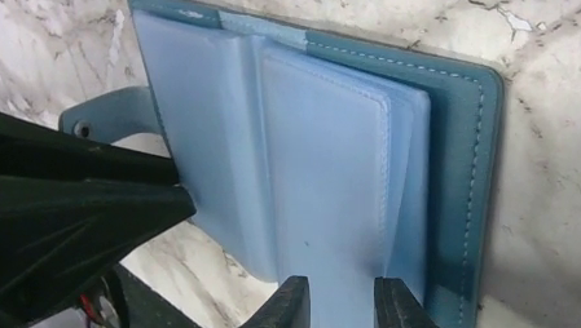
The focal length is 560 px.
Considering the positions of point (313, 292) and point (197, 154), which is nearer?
point (313, 292)

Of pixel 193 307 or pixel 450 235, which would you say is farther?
pixel 193 307

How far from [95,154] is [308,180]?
0.10 meters

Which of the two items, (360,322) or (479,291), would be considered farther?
(360,322)

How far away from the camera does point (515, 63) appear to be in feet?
0.38

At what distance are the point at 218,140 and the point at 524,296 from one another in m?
0.12

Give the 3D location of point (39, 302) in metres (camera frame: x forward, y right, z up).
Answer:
(0.229, -0.097, -0.055)

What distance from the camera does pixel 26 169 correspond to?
21.7 centimetres

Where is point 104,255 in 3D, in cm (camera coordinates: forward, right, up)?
(23.6, -7.4, -3.7)

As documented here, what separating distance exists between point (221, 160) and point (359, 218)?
69 mm

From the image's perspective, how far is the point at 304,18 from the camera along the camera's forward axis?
16.2 cm

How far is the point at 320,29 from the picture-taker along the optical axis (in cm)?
15.8

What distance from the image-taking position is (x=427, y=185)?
0.14 m

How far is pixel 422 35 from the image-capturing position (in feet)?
0.43

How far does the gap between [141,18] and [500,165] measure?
14.7 cm

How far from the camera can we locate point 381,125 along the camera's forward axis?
0.14 metres

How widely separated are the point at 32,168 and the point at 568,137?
0.18 metres

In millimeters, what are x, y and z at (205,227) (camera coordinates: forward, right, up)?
(244, -35, -28)

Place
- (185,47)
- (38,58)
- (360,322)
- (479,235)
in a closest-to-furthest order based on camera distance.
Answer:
(479,235) < (360,322) < (185,47) < (38,58)

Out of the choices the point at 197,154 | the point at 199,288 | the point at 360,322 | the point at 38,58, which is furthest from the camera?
the point at 38,58

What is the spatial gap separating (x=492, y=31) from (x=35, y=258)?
0.18m

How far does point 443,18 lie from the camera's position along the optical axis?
0.12 meters

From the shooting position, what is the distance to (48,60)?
351 mm
